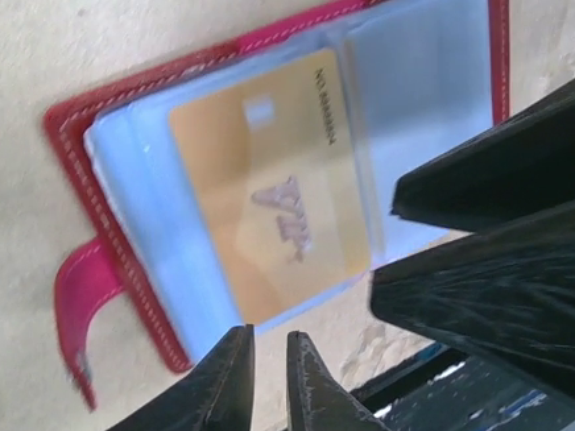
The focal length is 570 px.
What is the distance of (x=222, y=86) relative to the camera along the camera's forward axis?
16.2cm

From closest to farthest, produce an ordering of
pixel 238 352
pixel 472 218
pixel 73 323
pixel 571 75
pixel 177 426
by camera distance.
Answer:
pixel 177 426
pixel 238 352
pixel 472 218
pixel 73 323
pixel 571 75

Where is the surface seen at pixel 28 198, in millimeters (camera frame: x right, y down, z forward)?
(-72, -5, 160)

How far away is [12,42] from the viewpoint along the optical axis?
14.4 cm

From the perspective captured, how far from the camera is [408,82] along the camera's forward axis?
0.196 metres

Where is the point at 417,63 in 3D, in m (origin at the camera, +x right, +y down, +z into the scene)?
(0.044, -0.051, 0.194)

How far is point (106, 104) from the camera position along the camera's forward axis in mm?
156

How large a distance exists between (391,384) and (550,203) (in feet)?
0.508

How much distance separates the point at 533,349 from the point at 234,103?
0.338 feet

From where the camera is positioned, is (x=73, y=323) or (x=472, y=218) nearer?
(x=472, y=218)

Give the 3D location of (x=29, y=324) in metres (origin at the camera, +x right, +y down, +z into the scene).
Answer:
(-0.080, 0.034, 0.175)

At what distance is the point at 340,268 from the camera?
21.5cm

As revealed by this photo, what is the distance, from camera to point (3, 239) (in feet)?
0.528

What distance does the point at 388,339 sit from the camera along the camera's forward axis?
25.5cm

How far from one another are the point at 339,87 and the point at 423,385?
16.6 cm

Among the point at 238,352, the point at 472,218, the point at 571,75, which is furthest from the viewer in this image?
the point at 571,75

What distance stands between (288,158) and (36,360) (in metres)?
0.104

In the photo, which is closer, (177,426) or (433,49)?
(177,426)

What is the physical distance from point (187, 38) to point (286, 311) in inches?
4.01

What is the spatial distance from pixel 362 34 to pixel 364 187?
0.175 feet

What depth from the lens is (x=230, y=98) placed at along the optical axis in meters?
0.165

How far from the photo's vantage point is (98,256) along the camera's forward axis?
0.570 ft

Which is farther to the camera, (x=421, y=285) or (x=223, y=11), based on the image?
(x=223, y=11)
